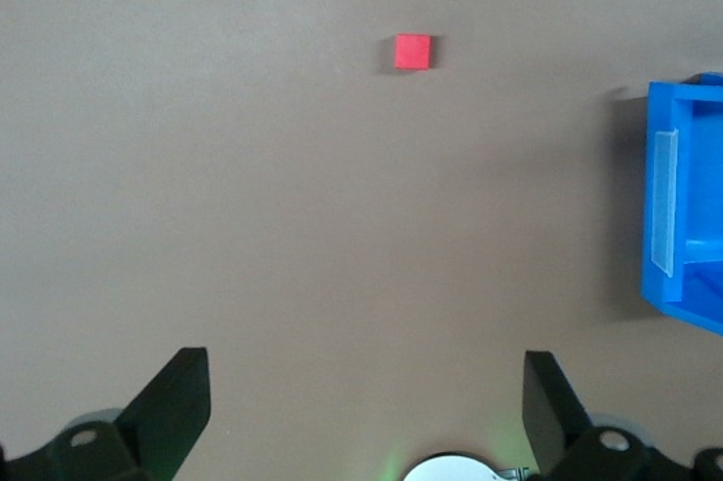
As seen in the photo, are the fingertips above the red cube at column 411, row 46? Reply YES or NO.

NO

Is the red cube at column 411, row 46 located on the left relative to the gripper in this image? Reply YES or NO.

NO

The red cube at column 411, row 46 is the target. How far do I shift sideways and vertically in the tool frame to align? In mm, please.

right by 23 / up by 167

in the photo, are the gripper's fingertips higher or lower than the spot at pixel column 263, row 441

higher

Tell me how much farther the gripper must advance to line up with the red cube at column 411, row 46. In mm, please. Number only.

399

